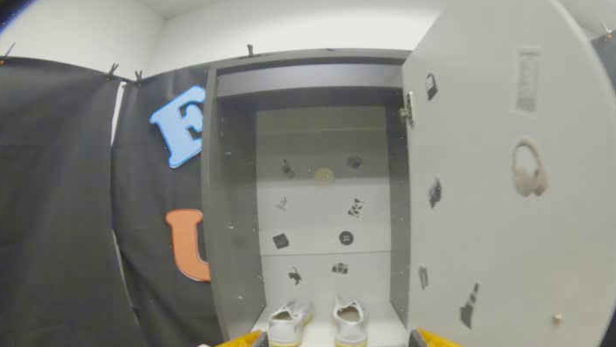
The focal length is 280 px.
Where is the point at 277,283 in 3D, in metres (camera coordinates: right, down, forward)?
(-0.086, 0.326, 0.684)

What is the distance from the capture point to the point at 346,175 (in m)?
0.741

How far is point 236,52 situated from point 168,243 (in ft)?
3.294

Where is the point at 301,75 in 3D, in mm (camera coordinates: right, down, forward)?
(-18, -224, 522)

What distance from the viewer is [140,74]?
1.092 meters

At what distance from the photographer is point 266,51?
115.6 cm

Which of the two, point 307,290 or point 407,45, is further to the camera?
point 407,45

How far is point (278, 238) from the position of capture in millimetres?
709

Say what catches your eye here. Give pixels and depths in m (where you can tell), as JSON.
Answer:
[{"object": "small knob", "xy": [556, 318]}, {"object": "shoe cabinet", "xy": [307, 196], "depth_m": 0.731}]

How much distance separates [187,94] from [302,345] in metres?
1.110

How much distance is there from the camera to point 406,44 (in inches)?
42.41

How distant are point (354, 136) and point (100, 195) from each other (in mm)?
941

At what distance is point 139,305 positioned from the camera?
2.931 feet

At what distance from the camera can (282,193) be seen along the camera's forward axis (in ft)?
2.409

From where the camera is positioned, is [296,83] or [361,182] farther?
[361,182]

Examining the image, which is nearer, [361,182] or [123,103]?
[361,182]

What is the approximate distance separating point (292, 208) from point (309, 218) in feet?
0.181

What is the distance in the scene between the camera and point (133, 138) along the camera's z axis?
1.011m
